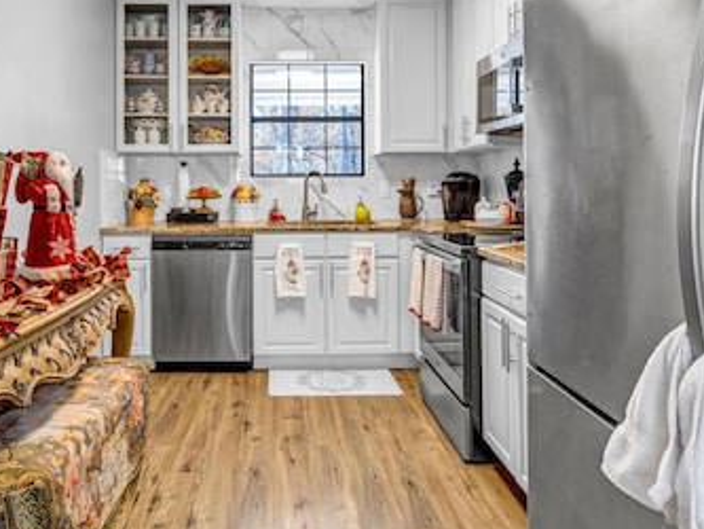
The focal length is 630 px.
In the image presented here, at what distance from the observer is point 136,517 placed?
2.30 meters

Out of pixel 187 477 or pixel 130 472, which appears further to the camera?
pixel 187 477

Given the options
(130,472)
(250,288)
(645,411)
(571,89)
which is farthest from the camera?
(250,288)

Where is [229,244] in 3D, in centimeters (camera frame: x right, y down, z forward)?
(-79, -14, 399)

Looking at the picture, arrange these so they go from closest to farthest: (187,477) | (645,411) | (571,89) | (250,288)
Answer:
(645,411) < (571,89) < (187,477) < (250,288)

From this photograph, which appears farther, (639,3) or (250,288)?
(250,288)

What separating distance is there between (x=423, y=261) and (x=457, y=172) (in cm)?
131

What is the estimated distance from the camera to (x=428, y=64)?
13.9 feet

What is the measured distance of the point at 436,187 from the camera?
4678 mm

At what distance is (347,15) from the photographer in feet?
14.8

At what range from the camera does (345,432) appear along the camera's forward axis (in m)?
3.15

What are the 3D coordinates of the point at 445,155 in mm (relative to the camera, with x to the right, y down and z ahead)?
(667, -814, 4669)

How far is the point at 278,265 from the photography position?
402 centimetres

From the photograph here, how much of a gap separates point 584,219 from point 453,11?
318cm

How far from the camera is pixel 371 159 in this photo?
15.3 ft

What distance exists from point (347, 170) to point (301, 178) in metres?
0.35

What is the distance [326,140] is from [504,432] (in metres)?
2.71

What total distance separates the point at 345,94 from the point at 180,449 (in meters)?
2.83

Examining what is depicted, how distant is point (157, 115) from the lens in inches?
167

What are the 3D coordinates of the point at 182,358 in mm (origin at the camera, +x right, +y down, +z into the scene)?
(-1085, 585, 4019)

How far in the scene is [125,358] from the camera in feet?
8.11

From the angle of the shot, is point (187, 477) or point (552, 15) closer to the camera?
point (552, 15)

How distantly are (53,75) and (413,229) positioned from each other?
2269 millimetres
